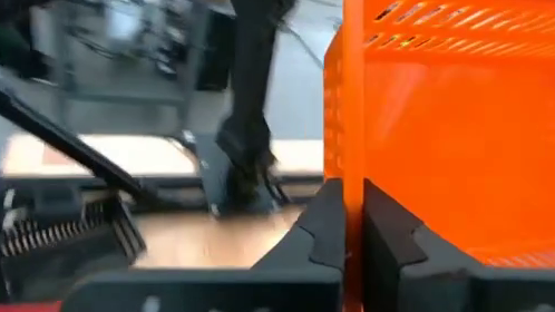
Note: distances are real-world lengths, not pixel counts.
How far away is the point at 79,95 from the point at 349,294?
82.15 inches

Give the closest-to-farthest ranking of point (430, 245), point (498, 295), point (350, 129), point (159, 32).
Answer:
point (498, 295) → point (430, 245) → point (350, 129) → point (159, 32)

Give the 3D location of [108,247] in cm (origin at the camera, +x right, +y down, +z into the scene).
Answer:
(-23.1, 12.6, 51.8)

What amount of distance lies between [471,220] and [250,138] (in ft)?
1.383

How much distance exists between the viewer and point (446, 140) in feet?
0.618

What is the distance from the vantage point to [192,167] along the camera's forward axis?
0.697 metres

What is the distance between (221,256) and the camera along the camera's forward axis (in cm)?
56.8

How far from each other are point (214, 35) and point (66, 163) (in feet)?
4.895

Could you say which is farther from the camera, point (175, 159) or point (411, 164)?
point (175, 159)

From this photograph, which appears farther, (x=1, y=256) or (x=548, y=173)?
(x=1, y=256)

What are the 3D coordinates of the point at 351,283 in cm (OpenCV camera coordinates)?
(1.9, 3.3, 9.2)

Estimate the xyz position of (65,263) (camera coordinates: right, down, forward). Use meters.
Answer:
(-0.271, 0.138, 0.486)

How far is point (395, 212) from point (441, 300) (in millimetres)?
42

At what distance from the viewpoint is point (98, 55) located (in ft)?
7.128

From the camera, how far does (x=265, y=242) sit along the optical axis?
24.10 inches

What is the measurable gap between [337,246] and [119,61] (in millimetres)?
2395

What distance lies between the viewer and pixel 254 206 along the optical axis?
25.08 inches

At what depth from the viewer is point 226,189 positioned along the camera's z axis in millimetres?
621

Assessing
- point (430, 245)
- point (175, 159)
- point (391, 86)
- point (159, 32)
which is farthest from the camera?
point (159, 32)

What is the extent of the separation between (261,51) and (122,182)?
0.284 meters

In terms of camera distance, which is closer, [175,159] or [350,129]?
[350,129]

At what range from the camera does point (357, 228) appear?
81 millimetres

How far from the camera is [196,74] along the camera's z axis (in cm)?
204.3
